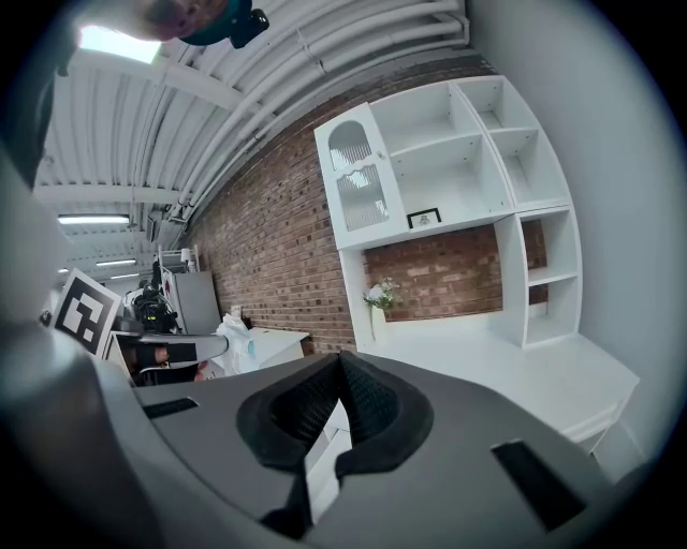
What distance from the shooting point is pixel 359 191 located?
0.610 meters

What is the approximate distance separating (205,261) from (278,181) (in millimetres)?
1841

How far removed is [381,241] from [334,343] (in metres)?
0.817

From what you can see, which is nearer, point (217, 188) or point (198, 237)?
point (217, 188)

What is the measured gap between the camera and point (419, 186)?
28.17 inches

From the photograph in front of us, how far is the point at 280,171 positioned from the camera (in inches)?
46.69

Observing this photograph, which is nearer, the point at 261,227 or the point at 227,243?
the point at 261,227

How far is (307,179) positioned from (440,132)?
35.28 inches

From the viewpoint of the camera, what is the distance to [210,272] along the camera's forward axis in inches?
71.22

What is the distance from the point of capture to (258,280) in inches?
55.89

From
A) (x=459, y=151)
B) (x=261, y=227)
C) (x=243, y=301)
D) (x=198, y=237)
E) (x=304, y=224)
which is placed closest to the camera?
(x=459, y=151)

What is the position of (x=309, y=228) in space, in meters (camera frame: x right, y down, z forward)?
(-0.233, -0.294, 1.105)

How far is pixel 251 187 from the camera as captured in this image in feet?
4.490

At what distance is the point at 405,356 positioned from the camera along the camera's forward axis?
2.042 feet

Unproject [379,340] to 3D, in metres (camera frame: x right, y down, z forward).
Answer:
(0.192, 0.369, 0.807)

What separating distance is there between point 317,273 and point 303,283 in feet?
0.495

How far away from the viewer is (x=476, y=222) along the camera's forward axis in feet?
1.716

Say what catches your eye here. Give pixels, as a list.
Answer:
- held wad (234, 335)
